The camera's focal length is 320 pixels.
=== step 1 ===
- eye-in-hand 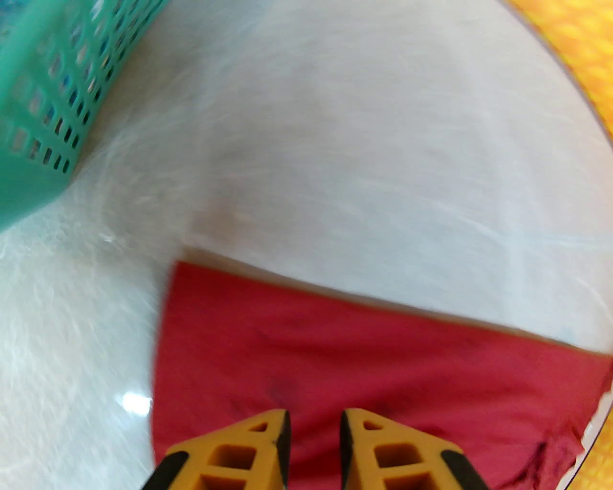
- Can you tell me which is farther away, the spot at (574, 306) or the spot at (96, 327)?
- the spot at (574, 306)
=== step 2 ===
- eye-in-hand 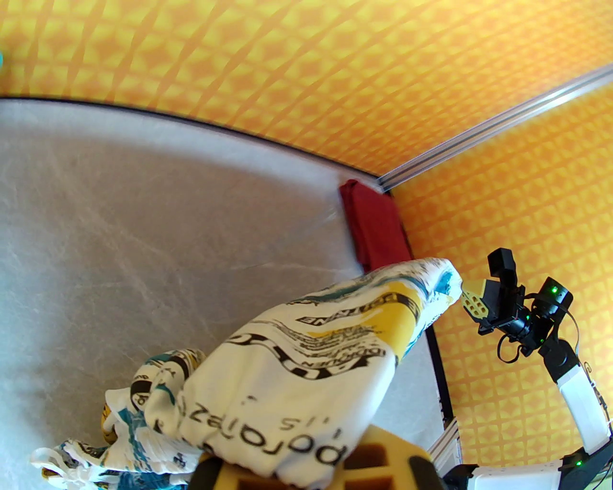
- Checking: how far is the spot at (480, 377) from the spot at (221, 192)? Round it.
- about 76 centimeters
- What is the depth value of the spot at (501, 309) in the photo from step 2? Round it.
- about 43 centimeters
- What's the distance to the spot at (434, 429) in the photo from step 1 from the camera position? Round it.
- about 18 centimeters
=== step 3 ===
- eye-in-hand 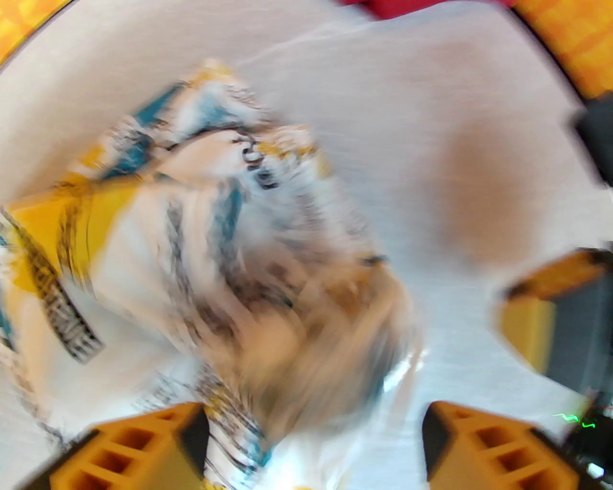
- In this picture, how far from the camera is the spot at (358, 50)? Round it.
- about 20 centimeters
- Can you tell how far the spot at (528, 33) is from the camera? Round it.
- about 23 centimeters
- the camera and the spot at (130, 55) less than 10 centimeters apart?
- no
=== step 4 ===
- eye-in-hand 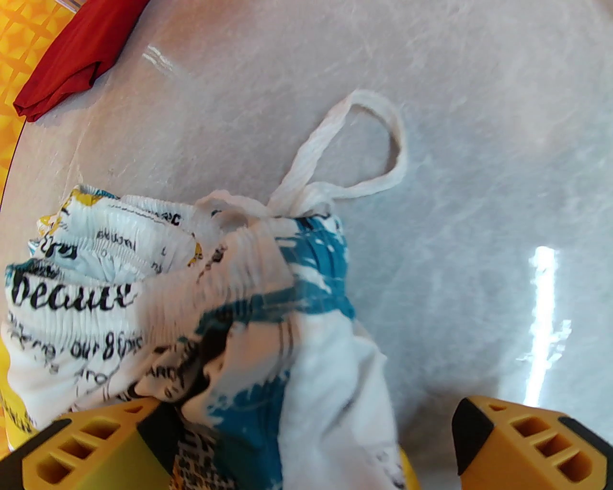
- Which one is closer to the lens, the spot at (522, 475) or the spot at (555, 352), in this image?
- the spot at (522, 475)
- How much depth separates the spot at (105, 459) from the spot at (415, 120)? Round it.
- about 6 centimeters
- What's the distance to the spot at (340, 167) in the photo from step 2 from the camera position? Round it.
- about 75 centimeters
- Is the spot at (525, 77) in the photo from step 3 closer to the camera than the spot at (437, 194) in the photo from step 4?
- no
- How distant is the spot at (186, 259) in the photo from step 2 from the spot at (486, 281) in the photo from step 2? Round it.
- about 44 centimeters
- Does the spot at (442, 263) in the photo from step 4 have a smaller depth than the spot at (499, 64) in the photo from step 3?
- yes
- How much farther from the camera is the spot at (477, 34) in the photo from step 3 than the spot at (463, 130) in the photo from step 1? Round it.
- 4 centimeters
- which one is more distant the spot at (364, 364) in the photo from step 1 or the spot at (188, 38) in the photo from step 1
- the spot at (364, 364) in the photo from step 1
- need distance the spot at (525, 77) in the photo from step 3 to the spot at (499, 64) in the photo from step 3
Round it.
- about 4 centimeters
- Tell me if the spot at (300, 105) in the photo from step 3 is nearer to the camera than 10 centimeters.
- no
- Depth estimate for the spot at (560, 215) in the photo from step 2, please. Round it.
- about 58 centimeters
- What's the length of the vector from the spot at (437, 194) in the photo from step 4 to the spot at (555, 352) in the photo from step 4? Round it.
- about 8 centimeters
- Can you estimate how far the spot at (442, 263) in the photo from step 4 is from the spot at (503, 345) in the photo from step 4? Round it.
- about 4 centimeters
